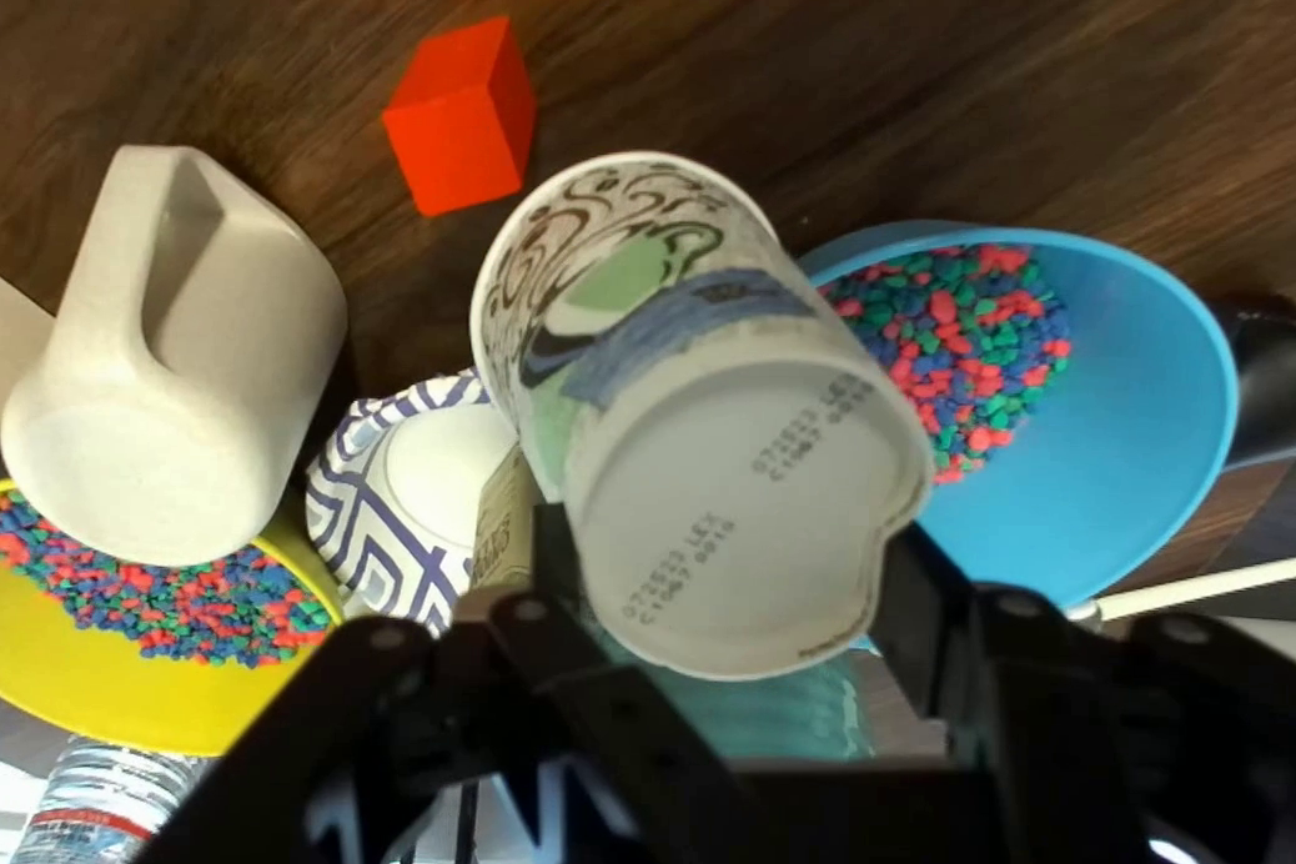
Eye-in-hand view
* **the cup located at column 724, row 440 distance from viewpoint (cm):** 14.8
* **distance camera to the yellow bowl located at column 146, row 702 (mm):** 441
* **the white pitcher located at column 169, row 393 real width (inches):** 3.1
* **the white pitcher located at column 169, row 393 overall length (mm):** 124
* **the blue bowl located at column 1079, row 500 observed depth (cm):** 32.8
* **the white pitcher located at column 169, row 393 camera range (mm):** 250
